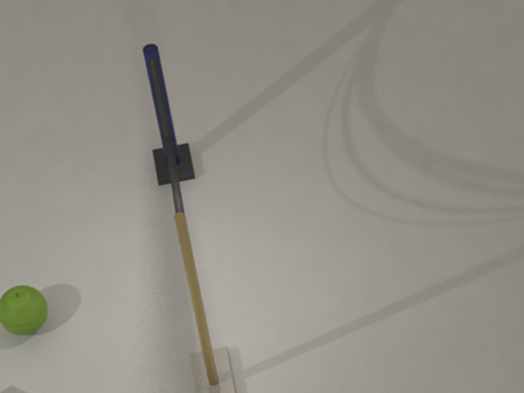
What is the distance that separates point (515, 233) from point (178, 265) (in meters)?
0.511

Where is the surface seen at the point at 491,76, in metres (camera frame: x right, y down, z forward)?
(0.375, -0.196, 2.631)

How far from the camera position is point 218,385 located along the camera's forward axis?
89.83 inches

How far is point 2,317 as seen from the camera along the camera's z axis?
2347mm

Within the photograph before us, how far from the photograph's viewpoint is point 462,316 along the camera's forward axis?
7.668ft

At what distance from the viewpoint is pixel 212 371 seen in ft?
7.395

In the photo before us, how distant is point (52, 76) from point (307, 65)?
0.430 meters

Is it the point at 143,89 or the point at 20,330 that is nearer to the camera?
the point at 20,330

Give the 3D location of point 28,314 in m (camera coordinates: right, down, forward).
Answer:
(-0.339, 0.172, 2.338)

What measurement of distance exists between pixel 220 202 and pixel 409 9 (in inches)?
20.15

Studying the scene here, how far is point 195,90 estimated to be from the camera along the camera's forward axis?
2670 millimetres

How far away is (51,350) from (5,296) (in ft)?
0.343

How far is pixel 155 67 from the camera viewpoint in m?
2.362

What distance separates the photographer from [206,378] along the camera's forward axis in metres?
2.290

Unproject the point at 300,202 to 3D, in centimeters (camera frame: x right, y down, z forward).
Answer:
(6.0, 1.0, 249.9)

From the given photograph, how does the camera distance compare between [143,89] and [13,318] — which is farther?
[143,89]

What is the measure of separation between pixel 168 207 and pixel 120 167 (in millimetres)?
119

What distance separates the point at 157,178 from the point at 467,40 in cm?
57.7

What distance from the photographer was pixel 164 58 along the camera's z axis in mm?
2724

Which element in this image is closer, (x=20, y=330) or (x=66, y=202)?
(x=20, y=330)

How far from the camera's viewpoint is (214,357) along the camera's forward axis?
2312 mm
